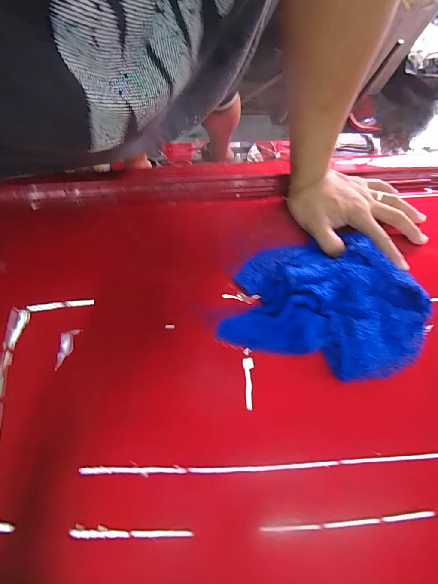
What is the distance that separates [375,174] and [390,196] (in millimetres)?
90

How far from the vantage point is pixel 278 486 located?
1548mm

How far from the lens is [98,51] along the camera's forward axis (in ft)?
0.560

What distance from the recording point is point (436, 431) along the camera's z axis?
135.5cm

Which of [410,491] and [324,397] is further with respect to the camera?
[324,397]

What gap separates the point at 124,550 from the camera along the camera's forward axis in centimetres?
137.3

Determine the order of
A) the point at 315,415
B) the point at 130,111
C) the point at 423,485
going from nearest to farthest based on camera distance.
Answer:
1. the point at 130,111
2. the point at 423,485
3. the point at 315,415

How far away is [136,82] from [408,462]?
1702 millimetres

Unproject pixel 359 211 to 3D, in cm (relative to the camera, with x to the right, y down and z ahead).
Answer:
(17.4, -10.0, 36.5)

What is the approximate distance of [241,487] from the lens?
61.49 inches

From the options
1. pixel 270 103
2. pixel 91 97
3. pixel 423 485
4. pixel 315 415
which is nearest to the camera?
pixel 91 97

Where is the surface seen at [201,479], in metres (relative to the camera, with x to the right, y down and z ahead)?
(-0.083, 0.906, 1.587)

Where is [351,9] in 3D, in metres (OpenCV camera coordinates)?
(0.112, -0.240, 0.235)

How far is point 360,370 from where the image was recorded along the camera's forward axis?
1.091ft

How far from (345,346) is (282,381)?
1513mm

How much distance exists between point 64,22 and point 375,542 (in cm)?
178.0

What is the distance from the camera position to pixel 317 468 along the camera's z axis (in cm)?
154.4

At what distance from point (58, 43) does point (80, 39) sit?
1.2cm

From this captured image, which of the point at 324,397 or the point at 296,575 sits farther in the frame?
the point at 324,397

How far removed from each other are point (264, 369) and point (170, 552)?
2.997 ft

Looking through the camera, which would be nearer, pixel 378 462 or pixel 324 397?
pixel 378 462

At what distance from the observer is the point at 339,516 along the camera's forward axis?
1418mm

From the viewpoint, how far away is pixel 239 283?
1.222 ft
